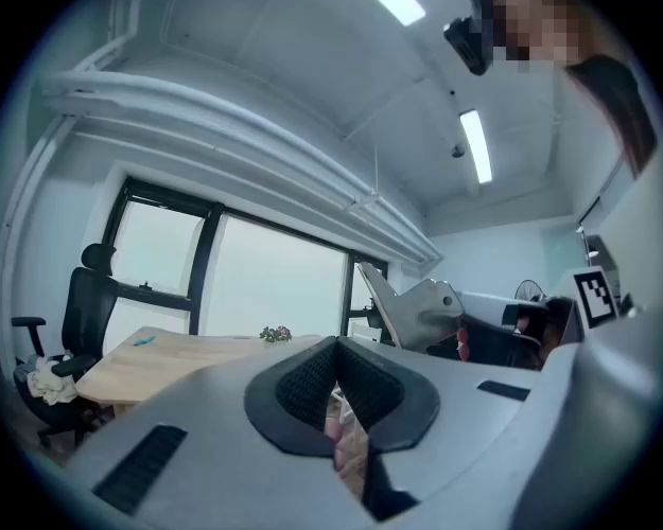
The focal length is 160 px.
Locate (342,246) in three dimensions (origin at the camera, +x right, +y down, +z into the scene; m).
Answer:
(0.140, -0.245, 2.087)

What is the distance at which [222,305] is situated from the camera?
1.246 m

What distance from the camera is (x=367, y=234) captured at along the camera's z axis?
79.26 inches

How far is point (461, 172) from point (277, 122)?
9.403ft

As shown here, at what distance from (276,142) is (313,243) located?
1.201 m

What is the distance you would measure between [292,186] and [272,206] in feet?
0.803

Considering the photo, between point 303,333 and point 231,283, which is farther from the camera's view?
point 303,333

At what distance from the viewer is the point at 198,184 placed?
2.958 ft

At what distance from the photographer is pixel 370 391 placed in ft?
0.241

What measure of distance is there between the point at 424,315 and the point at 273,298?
159.1cm

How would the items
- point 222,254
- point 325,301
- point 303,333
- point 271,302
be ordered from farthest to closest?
point 325,301 > point 303,333 > point 271,302 > point 222,254

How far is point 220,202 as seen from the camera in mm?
1182

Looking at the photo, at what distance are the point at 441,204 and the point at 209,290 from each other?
4.140 m

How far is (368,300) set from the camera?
2.399 meters

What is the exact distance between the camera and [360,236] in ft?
6.322

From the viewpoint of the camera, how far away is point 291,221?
1462mm

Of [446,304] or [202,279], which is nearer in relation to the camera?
[446,304]

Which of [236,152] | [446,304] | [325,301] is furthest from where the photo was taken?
[325,301]

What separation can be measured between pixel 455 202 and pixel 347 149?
2.524 m

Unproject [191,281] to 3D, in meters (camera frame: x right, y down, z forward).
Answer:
(-1.101, 0.136, 1.020)

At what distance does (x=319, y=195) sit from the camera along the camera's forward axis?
4.488ft

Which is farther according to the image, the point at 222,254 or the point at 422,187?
the point at 422,187

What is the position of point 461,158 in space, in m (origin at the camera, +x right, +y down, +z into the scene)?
(2.022, -1.637, 1.770)
